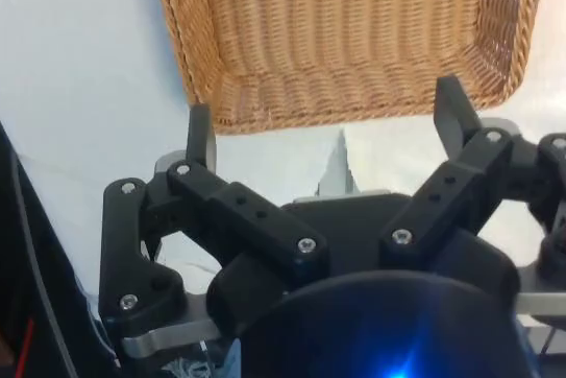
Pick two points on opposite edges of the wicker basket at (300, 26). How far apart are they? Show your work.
Actual size ≈ 29.5 cm
Edge pixels: (173, 41), (537, 1)
Apparent size = √((537 − 173)² + (41 − 1)²) = 366 px
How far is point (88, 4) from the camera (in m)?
0.59
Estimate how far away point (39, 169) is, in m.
0.75
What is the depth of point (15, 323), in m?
1.20
